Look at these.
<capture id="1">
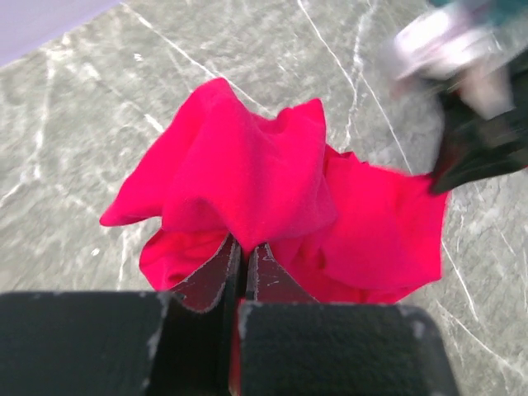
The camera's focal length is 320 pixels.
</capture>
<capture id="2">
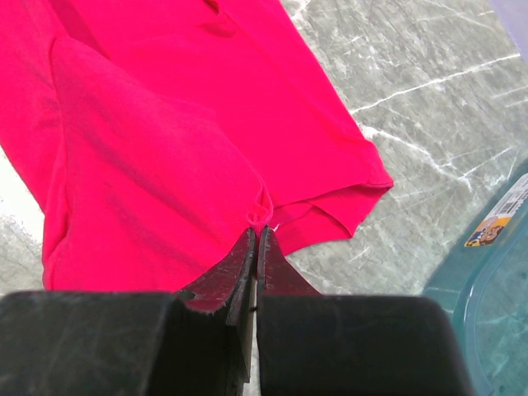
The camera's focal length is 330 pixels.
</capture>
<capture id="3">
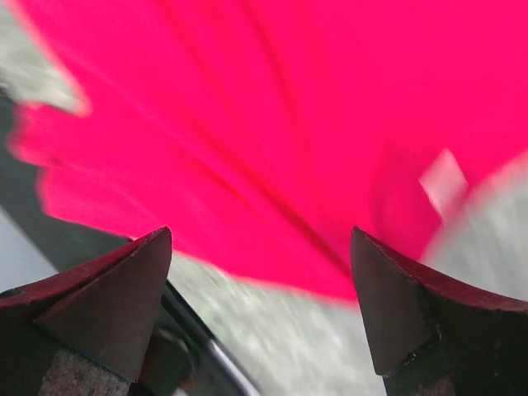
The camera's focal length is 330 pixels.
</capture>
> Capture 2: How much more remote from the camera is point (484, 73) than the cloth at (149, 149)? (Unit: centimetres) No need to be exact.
Around 18 cm.
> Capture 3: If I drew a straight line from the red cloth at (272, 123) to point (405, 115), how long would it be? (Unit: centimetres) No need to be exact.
Around 8 cm.
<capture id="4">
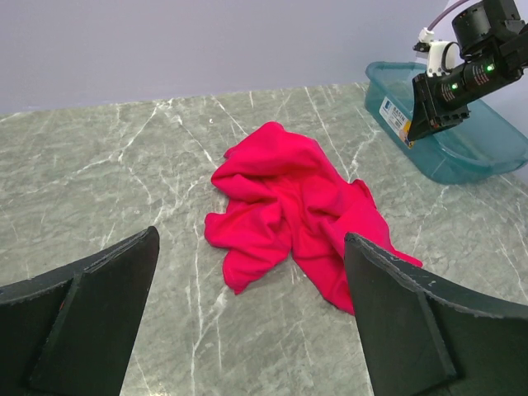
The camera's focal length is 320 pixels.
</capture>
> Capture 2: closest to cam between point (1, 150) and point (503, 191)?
Point (1, 150).
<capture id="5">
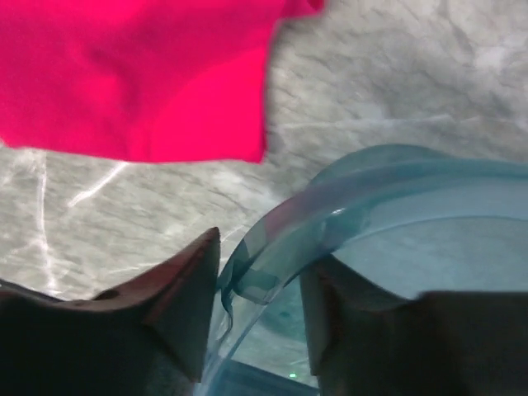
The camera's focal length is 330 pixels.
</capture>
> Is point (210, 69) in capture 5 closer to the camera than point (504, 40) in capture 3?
Yes.
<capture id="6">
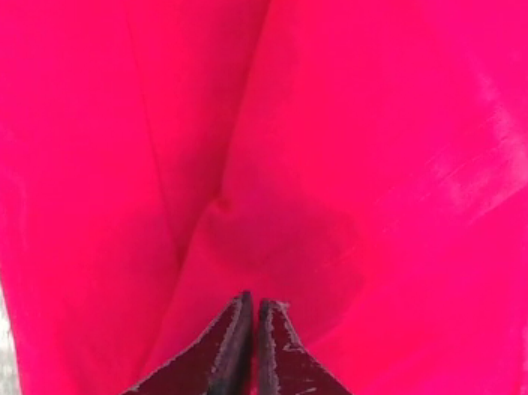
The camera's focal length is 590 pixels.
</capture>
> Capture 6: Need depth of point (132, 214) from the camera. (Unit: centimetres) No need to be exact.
Around 16 cm.
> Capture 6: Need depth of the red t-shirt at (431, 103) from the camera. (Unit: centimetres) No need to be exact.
Around 16 cm.
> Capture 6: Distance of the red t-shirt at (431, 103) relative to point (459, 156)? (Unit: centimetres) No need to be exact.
Around 2 cm.
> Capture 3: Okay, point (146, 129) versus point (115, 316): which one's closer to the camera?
Point (115, 316).
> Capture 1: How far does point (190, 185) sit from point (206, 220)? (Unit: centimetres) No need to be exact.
Around 2 cm.
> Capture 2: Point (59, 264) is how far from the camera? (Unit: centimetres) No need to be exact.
Around 24 cm.
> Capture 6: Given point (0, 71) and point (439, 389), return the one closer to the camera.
Point (0, 71).
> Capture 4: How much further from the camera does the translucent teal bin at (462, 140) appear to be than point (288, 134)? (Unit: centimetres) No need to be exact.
Around 23 cm.
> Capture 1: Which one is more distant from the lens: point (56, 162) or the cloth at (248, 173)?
Point (56, 162).
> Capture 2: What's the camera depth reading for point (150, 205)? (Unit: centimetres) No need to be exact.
Around 24 cm.
